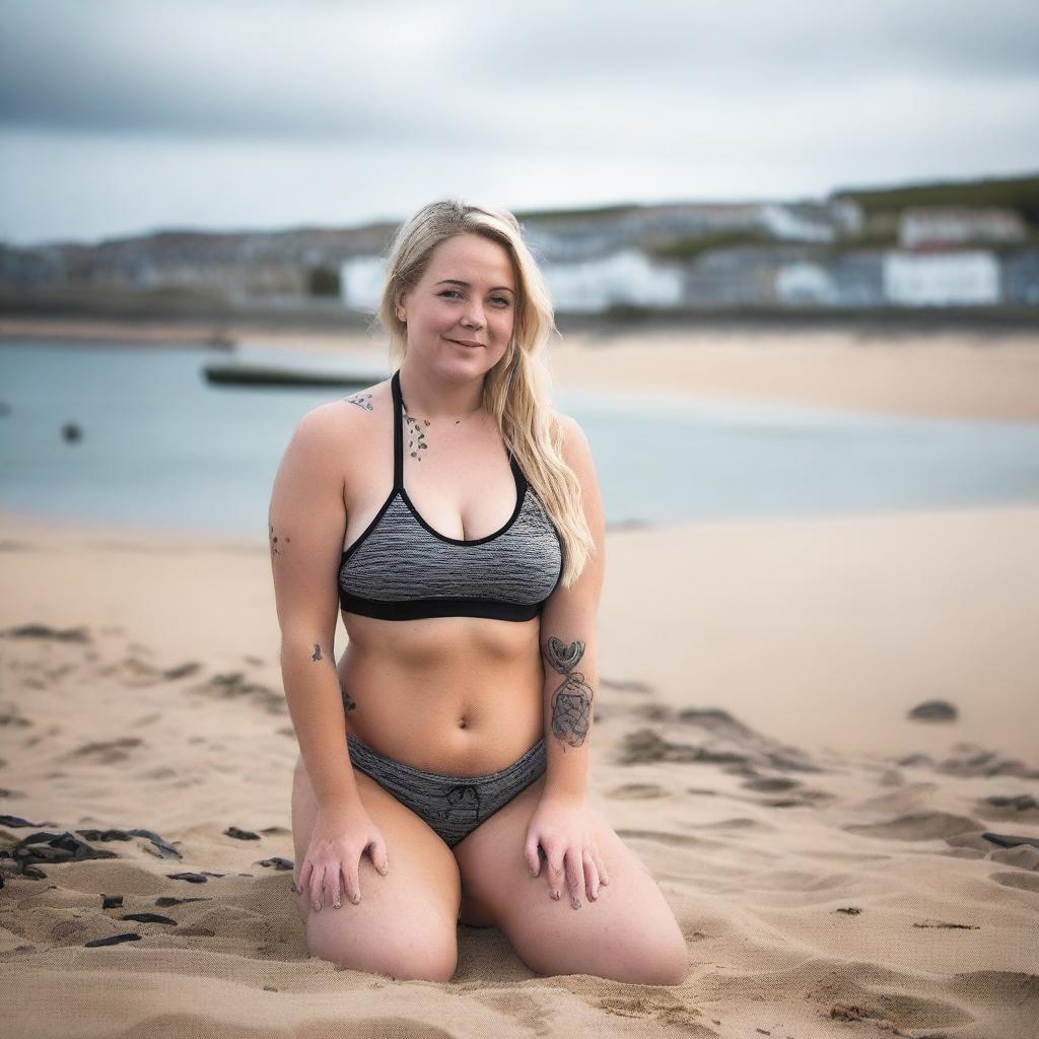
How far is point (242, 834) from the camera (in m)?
3.469
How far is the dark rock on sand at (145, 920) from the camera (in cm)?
267.8
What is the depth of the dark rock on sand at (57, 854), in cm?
312.1
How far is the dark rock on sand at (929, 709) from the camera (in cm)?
500.0
